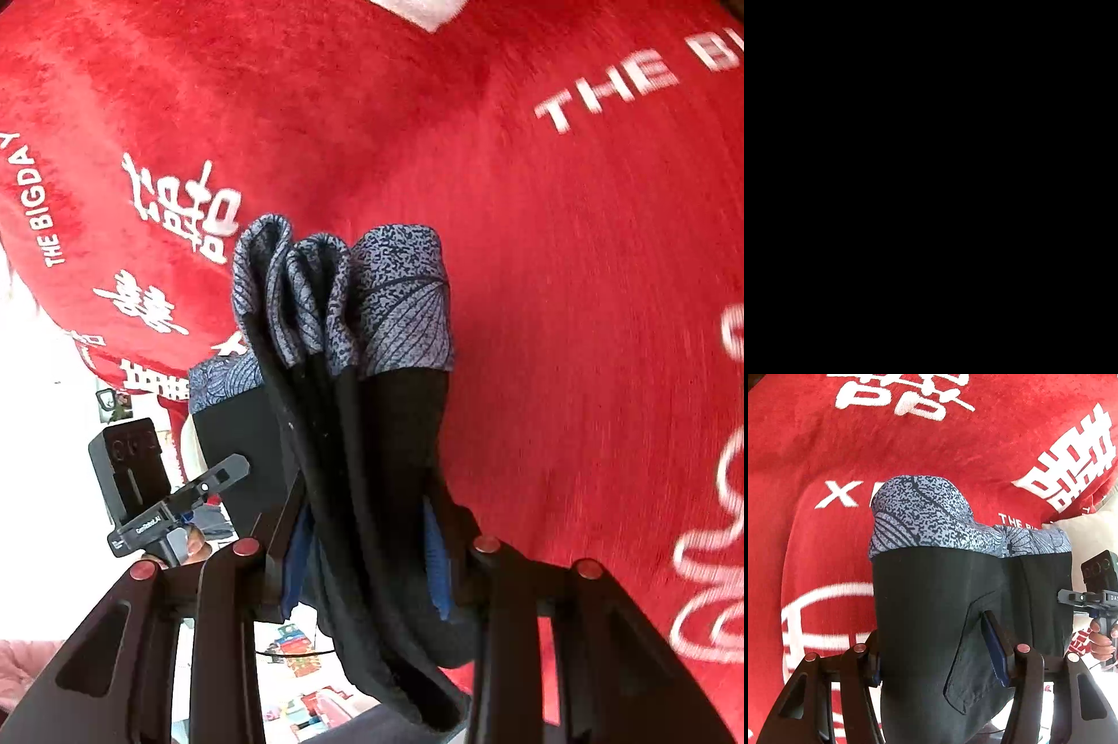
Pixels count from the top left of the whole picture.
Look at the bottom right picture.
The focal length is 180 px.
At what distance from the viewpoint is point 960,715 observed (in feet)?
0.27

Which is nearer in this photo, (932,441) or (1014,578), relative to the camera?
(1014,578)

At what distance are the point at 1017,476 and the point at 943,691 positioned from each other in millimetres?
374

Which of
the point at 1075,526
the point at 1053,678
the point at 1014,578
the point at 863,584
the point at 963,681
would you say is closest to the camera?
the point at 1053,678

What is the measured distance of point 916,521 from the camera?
3.75 inches

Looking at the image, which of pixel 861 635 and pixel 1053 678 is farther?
pixel 861 635

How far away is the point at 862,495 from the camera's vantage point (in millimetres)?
237

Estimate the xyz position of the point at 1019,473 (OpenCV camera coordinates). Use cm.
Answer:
(17.0, -17.6, 29.3)

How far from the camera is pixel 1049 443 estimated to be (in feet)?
0.73

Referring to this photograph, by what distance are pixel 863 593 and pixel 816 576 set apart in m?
0.07

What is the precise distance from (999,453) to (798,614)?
0.38 m

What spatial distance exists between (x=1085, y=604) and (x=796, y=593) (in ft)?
1.27

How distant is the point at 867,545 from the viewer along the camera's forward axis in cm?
21.9

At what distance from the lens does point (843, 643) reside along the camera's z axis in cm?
17.1

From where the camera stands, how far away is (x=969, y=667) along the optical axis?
96 millimetres

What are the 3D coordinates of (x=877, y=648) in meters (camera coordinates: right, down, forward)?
(-0.031, 0.048, 0.084)

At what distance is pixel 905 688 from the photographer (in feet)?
0.25
